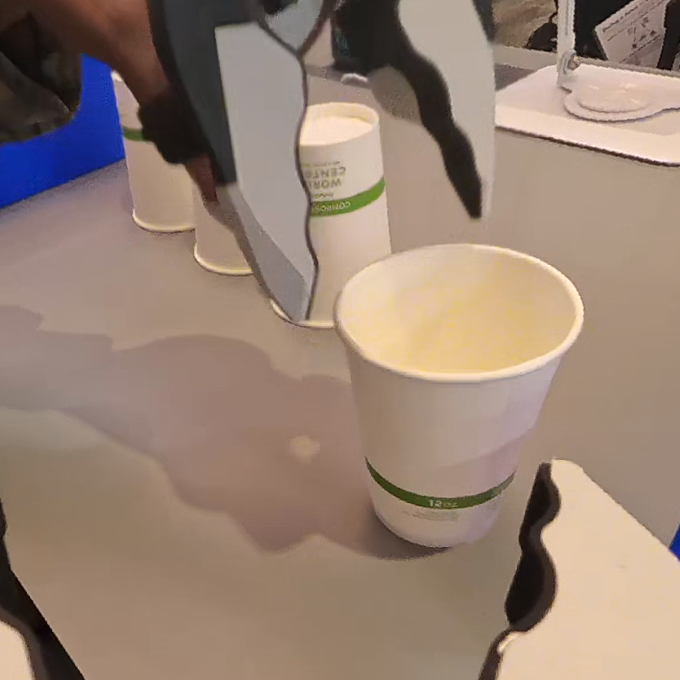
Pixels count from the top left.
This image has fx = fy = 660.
Tell me the distance between the camera and the surface at (500,32). Answer: Approximately 366.6 centimetres.
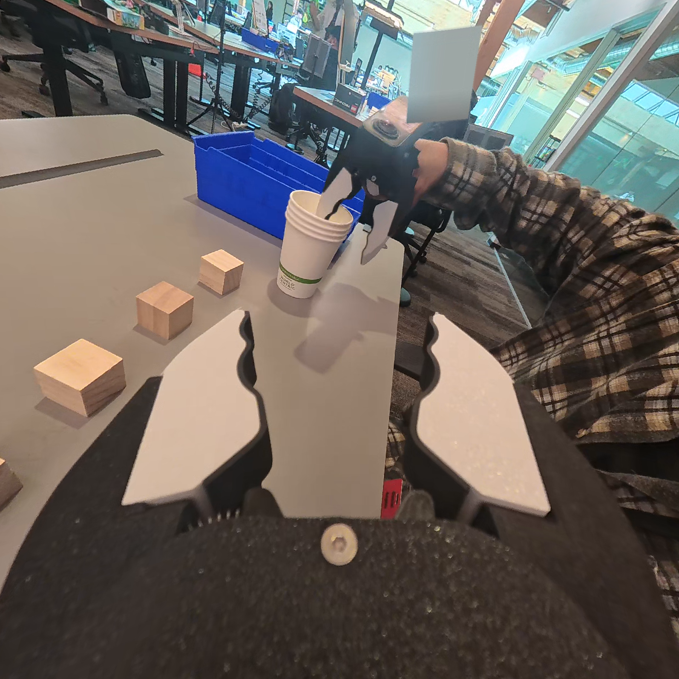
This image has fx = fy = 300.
Tell me the distance between the camera and the plaid sleeve @ (567,248). Answer: Approximately 41.0 centimetres.
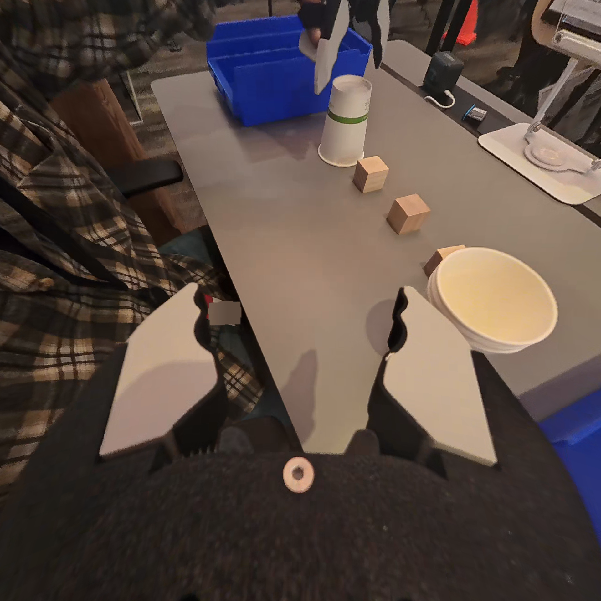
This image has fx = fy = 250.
Tell me the distance between the camera and the stand @ (536,162). Answer: Approximately 48.3 centimetres.
